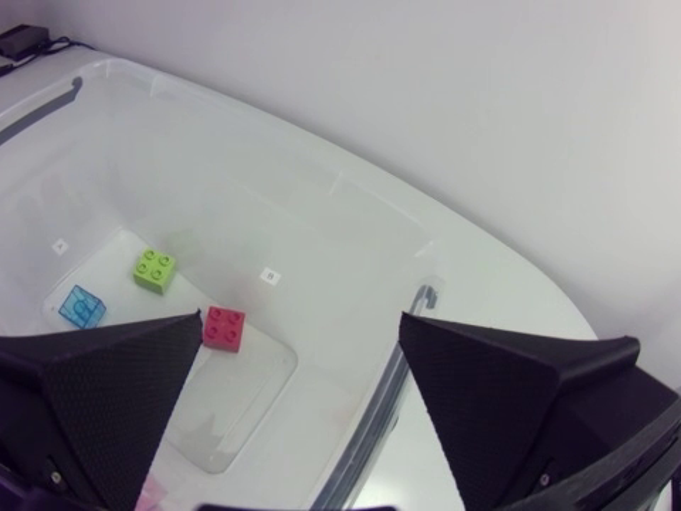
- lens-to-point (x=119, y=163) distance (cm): 22.9
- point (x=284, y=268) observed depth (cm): 21.2
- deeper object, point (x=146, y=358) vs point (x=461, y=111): point (x=461, y=111)
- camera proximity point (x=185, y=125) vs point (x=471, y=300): point (x=185, y=125)
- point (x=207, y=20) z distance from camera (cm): 39.5
